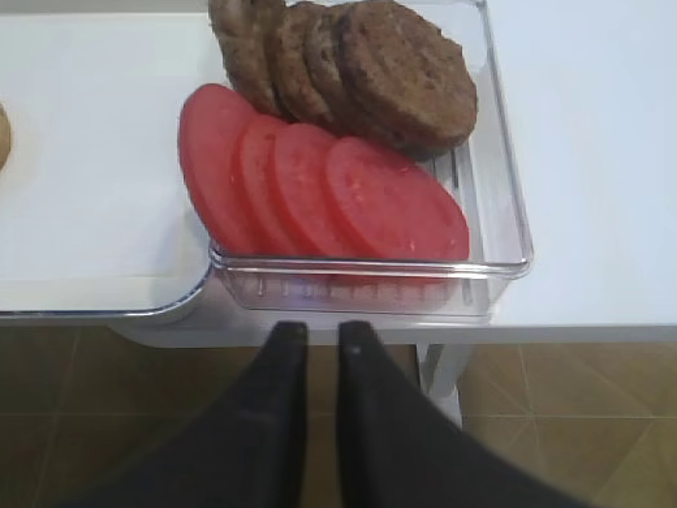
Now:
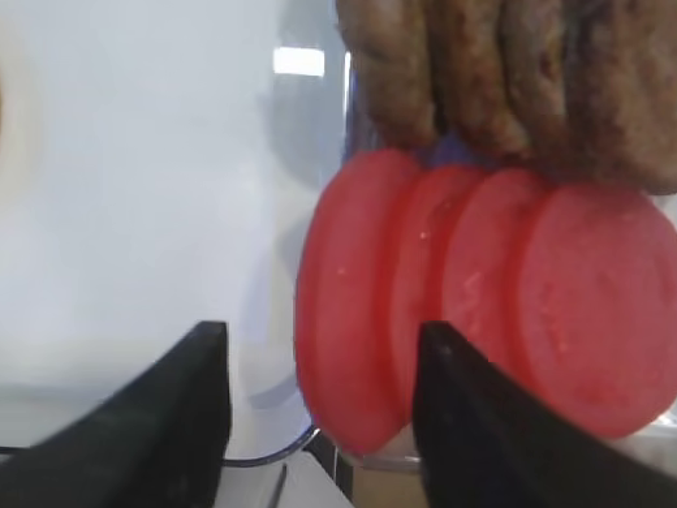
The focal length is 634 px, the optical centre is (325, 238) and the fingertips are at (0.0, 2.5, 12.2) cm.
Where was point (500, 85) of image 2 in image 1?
[305, 74]
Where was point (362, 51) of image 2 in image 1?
[222, 31]
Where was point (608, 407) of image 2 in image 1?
[404, 250]
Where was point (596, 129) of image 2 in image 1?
[354, 76]
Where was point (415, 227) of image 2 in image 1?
[258, 135]
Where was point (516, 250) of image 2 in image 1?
[324, 151]
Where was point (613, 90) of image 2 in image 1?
[358, 57]
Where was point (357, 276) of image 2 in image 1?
[215, 147]
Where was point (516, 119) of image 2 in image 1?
[317, 91]
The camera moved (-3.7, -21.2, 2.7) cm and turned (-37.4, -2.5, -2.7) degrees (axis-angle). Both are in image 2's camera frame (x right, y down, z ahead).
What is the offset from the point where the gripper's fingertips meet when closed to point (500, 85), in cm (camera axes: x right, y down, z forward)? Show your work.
Match in image 1: (305, 74)
Lens distortion: small
Corrected for the turn = (305, 74) rotated by (37.4, 2.5, 2.7) degrees = (357, -571)
Parallax in y = -571 - 85 = -656 px
Pixels from centre = -571 - 238 = -809 px
Depth = (focal length · move down - pixels from centre · move ahead) / parallax = (634 · (-21.2) - (-809) · 2.7) / (-656) = (-13440.8 - (-2184.3)) / (-656) = -11256.5 / (-656) = 17.2 cm
Right of the camera = (x - centre x) · depth / focal length = (500 - 325) · 17.2 / 634 = 4.7 cm
Down from the camera = (y - centre y) · depth / focal length = (85 - 238) · 17.2 / 634 = -4.2 cm
From the fingertips = (right, down, depth) - fingertips = (4.7, -4.2, 17.2) - (0.0, 2.5, 12.2) = (4.7, -6.7, 5.0) cm
Between the fingers? no
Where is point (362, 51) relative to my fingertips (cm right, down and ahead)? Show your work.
Match in image 1: (222, 31)
Lens distortion: small
Corrected for the turn = (222, 31) rotated by (37.4, 2.5, 2.7) degrees = (222, -687)
Parallax in y = -687 - 51 = -738 px
Pixels from centre = -687 - 238 = -925 px
Depth = (focal length · move down - pixels from centre · move ahead) / parallax = (634 · (-21.2) - (-925) · 2.7) / (-738) = (-13440.8 - (-2497.5)) / (-738) = -10943.3 / (-738) = 14.8 cm
Right of the camera = (x - centre x) · depth / focal length = (362 - 325) · 14.8 / 634 = 0.9 cm
Down from the camera = (y - centre y) · depth / focal length = (51 - 238) · 14.8 / 634 = -4.4 cm
From the fingertips = (right, down, depth) - fingertips = (0.9, -4.4, 14.8) - (0.0, 2.5, 12.2) = (0.9, -6.9, 2.6) cm
Between the fingers? no
